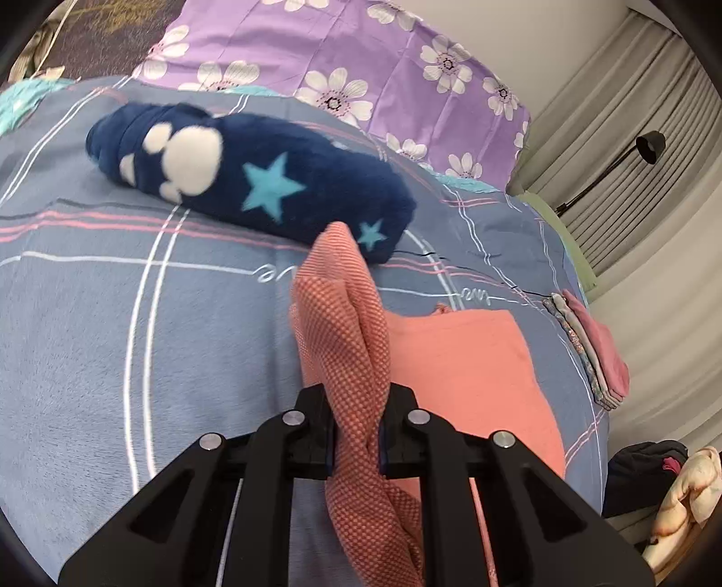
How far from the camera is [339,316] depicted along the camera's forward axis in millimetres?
90

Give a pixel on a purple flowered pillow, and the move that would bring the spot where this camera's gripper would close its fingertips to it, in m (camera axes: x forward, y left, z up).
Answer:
[384, 68], offset (0.548, -0.086, 0.766)

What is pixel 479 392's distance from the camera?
0.841ft

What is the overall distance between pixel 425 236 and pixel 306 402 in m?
0.511

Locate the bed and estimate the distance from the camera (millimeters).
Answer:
(136, 339), 136 millimeters

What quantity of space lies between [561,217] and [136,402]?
157.3 centimetres

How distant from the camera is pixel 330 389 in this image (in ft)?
0.289

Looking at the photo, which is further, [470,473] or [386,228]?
[386,228]

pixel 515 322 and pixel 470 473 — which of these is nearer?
pixel 470 473

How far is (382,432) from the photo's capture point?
0.076m

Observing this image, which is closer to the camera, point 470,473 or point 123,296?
point 470,473

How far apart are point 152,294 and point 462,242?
639 mm

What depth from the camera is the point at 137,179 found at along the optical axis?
0.191 metres

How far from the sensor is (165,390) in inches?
5.15

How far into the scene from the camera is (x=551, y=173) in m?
1.113

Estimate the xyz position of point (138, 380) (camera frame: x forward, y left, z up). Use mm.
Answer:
(124, 133, -53)

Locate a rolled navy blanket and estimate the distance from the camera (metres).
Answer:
(253, 190), 0.208 metres

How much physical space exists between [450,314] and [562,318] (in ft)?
1.498

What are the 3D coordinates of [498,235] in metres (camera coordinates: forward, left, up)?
(0.687, -0.390, 0.161)

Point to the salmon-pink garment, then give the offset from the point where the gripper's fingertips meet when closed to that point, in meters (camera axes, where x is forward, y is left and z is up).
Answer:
(469,361), offset (0.142, -0.119, -0.037)

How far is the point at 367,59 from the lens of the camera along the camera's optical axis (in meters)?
0.646
